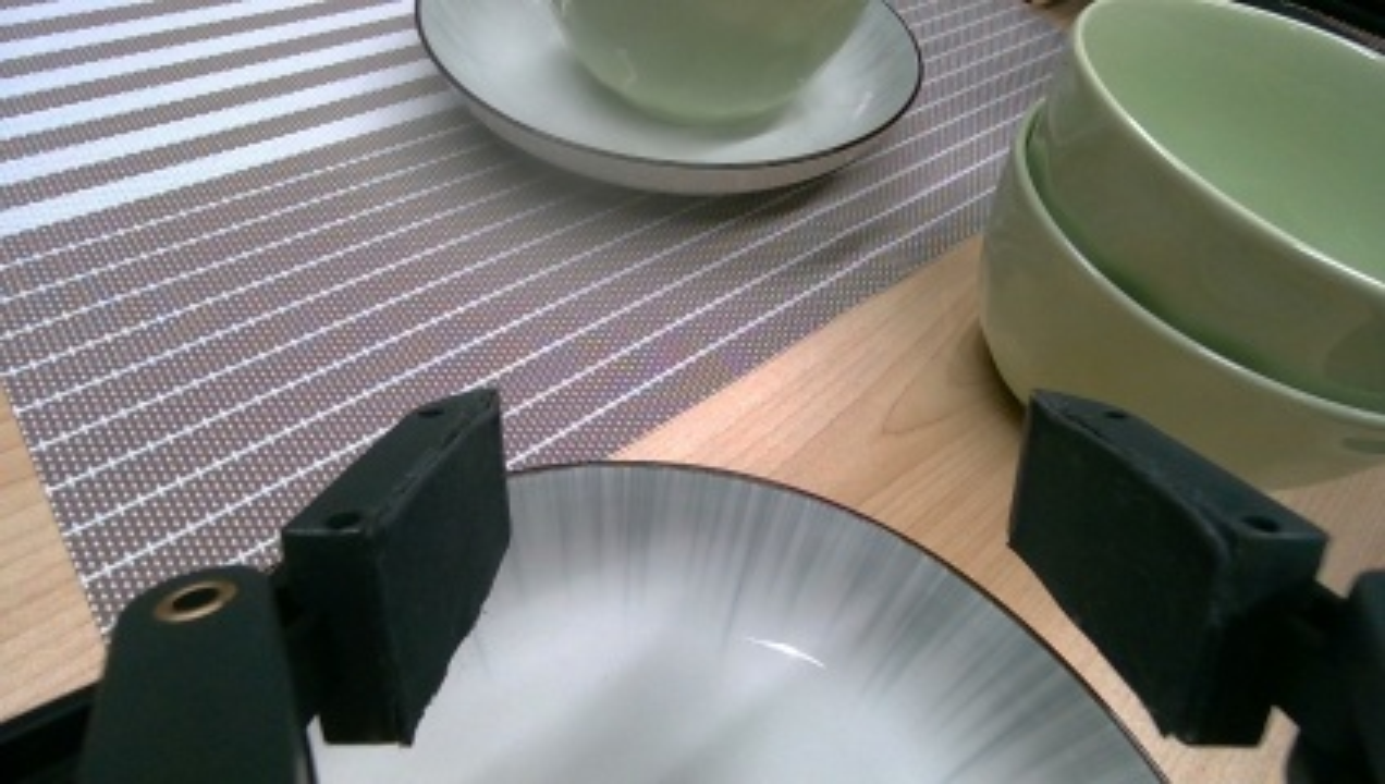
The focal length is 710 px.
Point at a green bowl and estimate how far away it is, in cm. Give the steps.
Location: (1079, 341)
Opposite edges: (989, 215), (1287, 485)
Apparent size = √((1287 - 989)² + (485 - 215)²) = 402 px
True size ≈ 8.8 cm
Distance = focal length × true size / apparent size = 710 × 8.8 / 402 = 15.5 cm
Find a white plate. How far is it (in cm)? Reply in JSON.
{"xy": [491, 40], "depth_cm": 26.1}
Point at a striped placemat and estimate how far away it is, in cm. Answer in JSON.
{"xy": [295, 259], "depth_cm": 20.2}
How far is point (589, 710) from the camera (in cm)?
13.4
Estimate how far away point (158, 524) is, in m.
0.152
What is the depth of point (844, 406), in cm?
19.7
